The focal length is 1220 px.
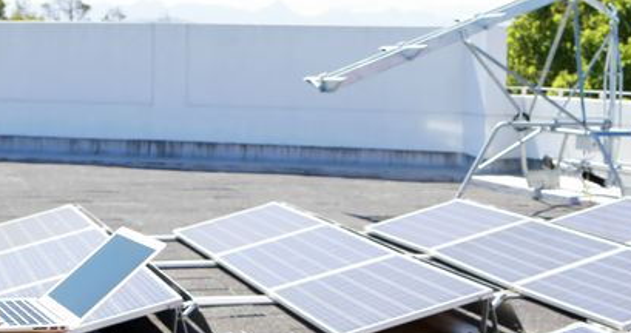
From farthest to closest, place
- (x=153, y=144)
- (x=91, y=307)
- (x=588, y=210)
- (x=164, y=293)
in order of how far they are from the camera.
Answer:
(x=153, y=144), (x=588, y=210), (x=164, y=293), (x=91, y=307)

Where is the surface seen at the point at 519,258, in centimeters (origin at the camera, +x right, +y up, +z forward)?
(189, -85, 1130)

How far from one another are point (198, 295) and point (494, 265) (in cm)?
274

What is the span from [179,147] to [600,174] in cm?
927

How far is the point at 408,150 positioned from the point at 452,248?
485 inches

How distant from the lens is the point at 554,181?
1866cm

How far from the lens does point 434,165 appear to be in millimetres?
24129

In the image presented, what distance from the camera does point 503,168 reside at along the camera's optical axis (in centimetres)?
2267

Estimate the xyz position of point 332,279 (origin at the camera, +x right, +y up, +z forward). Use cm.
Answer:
(14, -95, 1024)

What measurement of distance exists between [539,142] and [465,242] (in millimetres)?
10213

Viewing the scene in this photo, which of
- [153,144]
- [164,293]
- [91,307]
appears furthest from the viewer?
[153,144]

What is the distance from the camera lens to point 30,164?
916 inches

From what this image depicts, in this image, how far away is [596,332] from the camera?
7956mm

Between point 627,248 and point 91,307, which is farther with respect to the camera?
point 627,248

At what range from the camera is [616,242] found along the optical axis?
1132 cm

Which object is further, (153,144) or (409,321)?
(153,144)

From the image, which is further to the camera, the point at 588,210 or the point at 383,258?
the point at 588,210

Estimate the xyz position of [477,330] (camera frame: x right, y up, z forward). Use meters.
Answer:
(1.23, -1.25, 9.24)

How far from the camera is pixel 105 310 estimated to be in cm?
857

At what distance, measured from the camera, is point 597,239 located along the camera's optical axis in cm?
1117

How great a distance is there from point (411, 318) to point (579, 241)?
293 centimetres

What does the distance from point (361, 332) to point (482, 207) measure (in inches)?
186

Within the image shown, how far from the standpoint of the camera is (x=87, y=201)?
58.5 ft
